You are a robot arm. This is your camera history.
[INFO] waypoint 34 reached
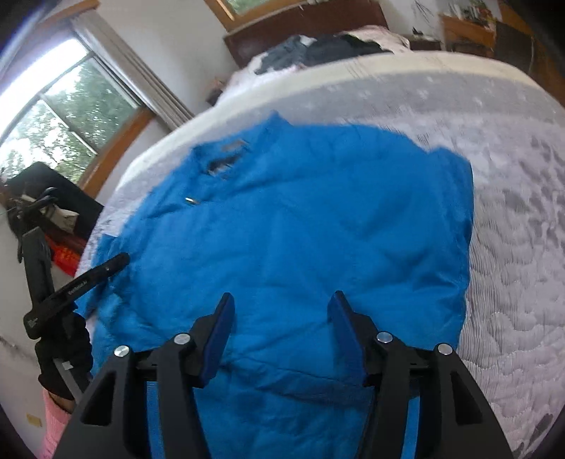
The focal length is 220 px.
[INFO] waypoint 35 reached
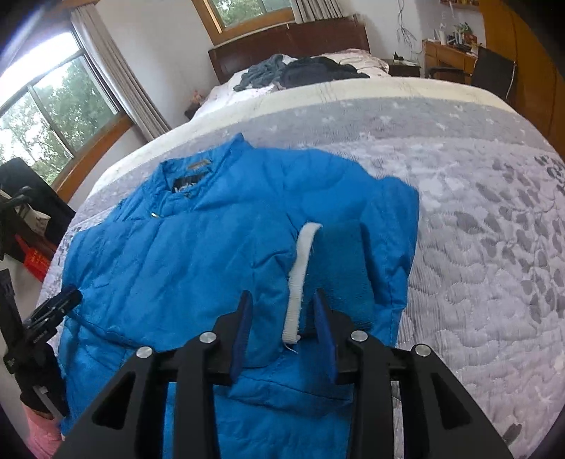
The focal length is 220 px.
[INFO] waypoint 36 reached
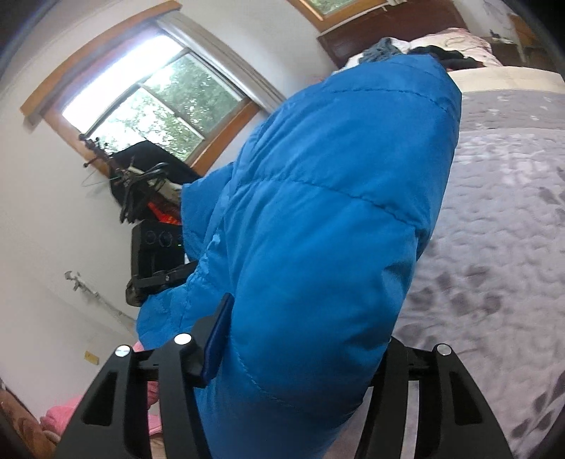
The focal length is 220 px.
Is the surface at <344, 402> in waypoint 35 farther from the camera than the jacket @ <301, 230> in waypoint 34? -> No
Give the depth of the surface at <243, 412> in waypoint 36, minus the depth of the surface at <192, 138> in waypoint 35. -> -34.4 cm
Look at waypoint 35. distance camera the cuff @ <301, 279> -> Around 12.8 cm
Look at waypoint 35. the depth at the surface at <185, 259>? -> Around 16.6 cm
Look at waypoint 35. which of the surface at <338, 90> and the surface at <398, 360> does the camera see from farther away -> The surface at <338, 90>
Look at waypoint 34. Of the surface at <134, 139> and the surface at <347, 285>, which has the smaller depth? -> The surface at <347, 285>
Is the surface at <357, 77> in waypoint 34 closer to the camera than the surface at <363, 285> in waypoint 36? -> No
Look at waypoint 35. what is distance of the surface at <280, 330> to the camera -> Around 11.9 cm
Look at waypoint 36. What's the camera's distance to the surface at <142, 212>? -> Around 119.4 cm
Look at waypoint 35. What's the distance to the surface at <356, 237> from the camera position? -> Around 12.9 cm
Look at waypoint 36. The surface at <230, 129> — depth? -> Around 176.0 cm
